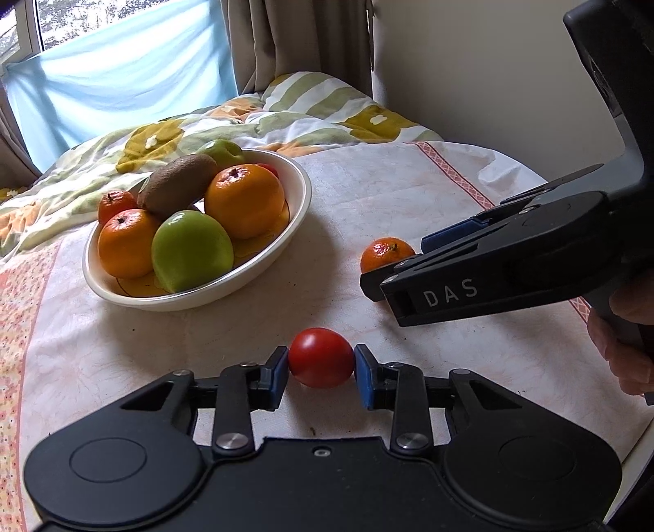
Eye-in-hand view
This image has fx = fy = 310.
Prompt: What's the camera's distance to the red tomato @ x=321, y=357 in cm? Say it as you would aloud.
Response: thirteen centimetres

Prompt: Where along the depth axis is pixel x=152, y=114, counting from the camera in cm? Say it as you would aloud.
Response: one hundred eleven centimetres

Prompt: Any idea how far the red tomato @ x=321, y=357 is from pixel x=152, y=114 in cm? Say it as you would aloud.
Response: one hundred fifty-one centimetres

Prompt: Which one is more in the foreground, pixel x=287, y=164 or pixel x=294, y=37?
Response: pixel x=287, y=164

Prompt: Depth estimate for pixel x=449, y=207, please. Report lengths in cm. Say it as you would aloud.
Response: twenty-six centimetres

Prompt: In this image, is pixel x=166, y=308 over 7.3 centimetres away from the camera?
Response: yes

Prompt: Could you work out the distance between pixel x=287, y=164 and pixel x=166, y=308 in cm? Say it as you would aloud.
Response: sixteen centimetres

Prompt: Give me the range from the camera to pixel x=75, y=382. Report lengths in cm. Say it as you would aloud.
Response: fifteen centimetres

